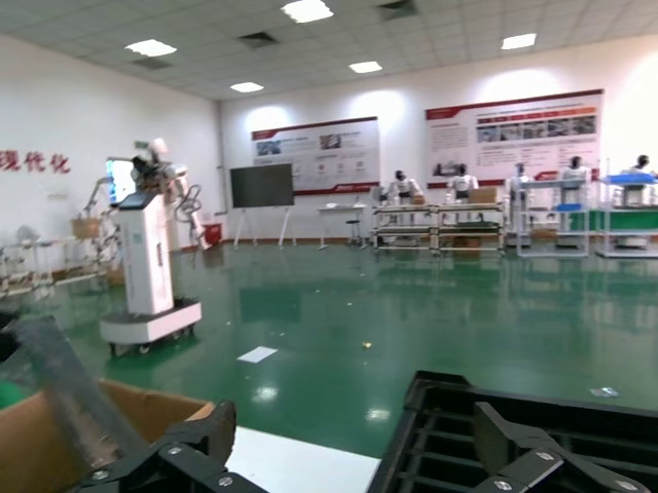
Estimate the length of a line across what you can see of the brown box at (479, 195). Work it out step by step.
True size ≈ 40.9 cm
Endpoints: (469, 195), (497, 195)
Size in the image = 497 − 469 = 28 px
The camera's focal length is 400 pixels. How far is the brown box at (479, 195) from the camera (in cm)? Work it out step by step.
Distance from the camera = focal length × true size / size in the image = 400 × 40.9 / 28 = 584.3 cm
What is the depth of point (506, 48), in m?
6.335
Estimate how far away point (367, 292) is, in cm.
441.8
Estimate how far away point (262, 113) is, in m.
8.425
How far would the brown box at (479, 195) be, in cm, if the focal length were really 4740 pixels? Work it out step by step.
Distance from the camera = focal length × true size / size in the image = 4740 × 40.9 / 28 = 6923.8 cm
